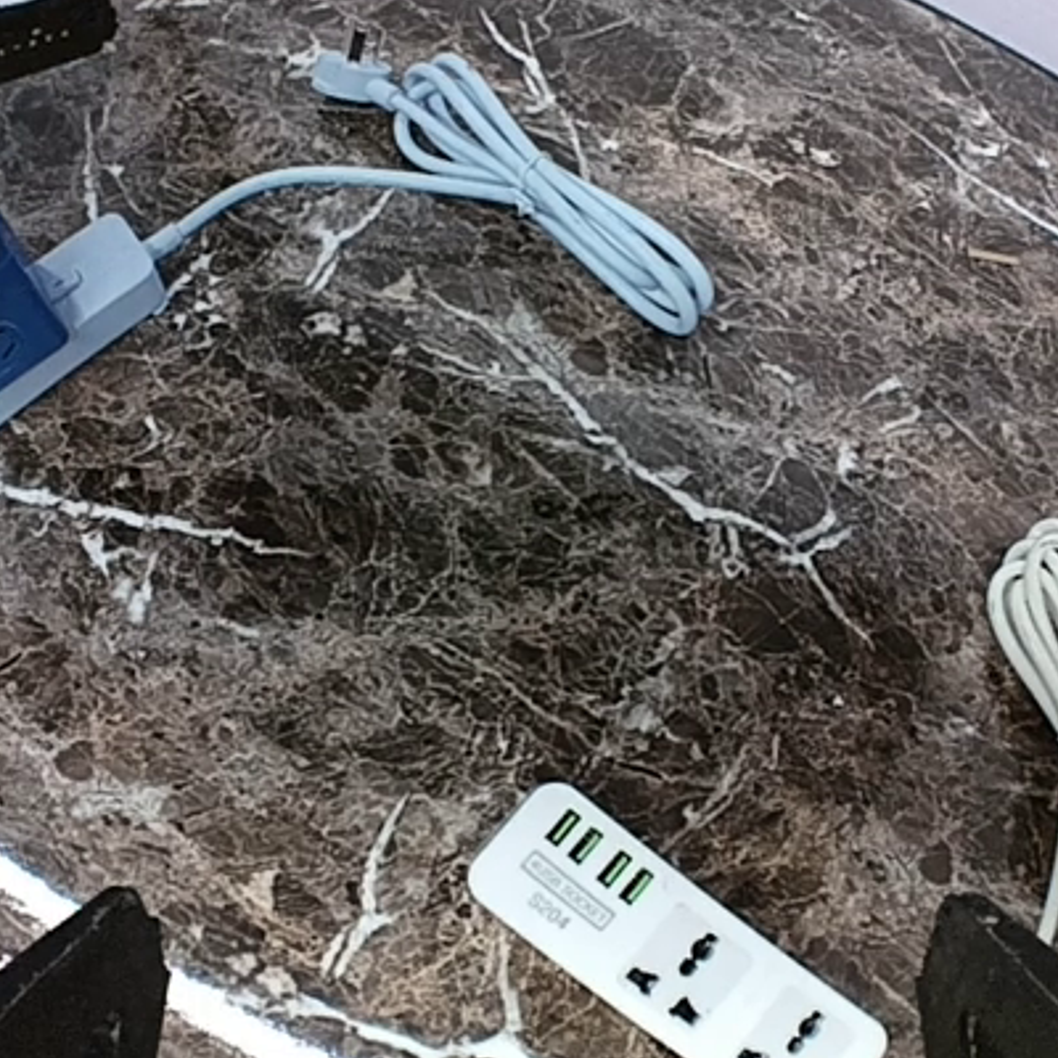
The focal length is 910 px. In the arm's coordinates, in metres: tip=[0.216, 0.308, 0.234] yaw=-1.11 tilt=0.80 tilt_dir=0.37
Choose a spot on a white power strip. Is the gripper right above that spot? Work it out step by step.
White power strip: at (564, 876)
Spot straight below the gripper: (493, 866)
Error right in the picture ≈ 0.023 m
Error up in the picture ≈ -0.004 m
Picture right, in the arm's axes = (cos(yaw), sin(yaw)) = (cos(-1.11), sin(-1.11)) = (0.445, -0.896)
Picture up, in the arm's axes = (-sin(yaw), cos(yaw)) = (0.896, 0.445)
Move = error right * picture right + error up * picture up = 0.023 * (0.445, -0.896) + (-0.004) * (0.896, 0.445) = (0.007, -0.022) m
Target = tip + move = (0.216, 0.308) + (0.007, -0.022) = (0.223, 0.286) m
Length of the move = sqrt(0.007^2 + (-0.022)^2) = 0.023 m
Lined up (within 0.02 m)? 0.023 >= 0.02, so no
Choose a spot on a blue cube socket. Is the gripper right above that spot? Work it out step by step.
Blue cube socket: at (19, 321)
Spot straight below the gripper: (493, 866)
Error right in the picture ≈ -0.181 m
Error up in the picture ≈ 0.178 m
Picture right, in the arm's axes = (cos(yaw), sin(yaw)) = (cos(-1.11), sin(-1.11)) = (0.445, -0.896)
Picture up, in the arm's axes = (-sin(yaw), cos(yaw)) = (0.896, 0.445)
Move = error right * picture right + error up * picture up = -0.181 * (0.445, -0.896) + 0.178 * (0.896, 0.445) = (0.079, 0.241) m
Target = tip + move = (0.216, 0.308) + (0.079, 0.241) = (0.295, 0.549) m
Length of the move = sqrt(0.079^2 + 0.241^2) = 0.254 m
Lined up (within 0.02 m)? 0.254 >= 0.02, so no
